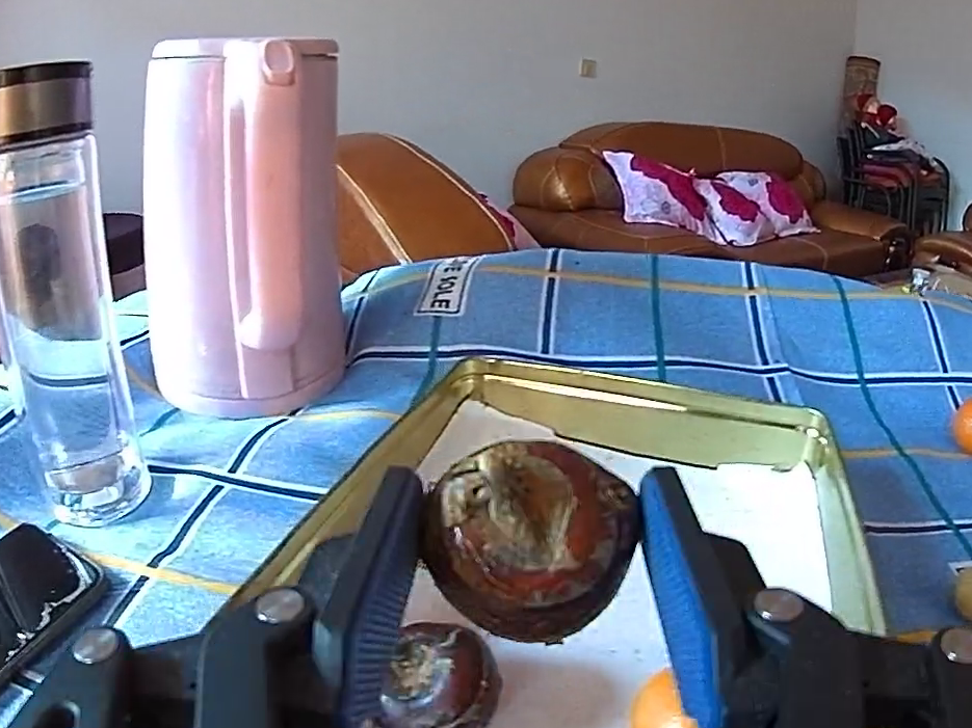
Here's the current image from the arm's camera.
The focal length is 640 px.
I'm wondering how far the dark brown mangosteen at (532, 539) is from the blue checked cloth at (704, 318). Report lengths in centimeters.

37.9 centimetres

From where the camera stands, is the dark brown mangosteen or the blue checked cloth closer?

The dark brown mangosteen

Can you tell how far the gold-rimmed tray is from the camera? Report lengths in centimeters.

22.5 centimetres

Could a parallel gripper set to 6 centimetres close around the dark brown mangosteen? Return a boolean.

True

